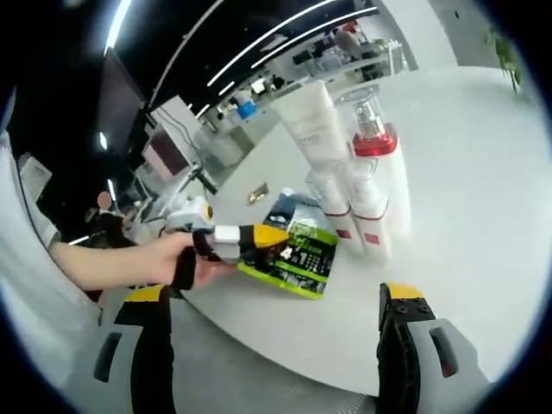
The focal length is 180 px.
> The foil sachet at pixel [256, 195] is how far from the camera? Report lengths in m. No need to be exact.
0.48 m
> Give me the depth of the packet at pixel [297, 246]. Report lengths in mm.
241 mm
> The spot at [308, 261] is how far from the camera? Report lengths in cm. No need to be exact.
22 cm
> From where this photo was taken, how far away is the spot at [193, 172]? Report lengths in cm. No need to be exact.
67 cm
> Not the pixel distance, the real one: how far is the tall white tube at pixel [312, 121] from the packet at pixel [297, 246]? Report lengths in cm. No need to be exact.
16 cm
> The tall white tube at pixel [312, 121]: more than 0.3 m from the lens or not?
no
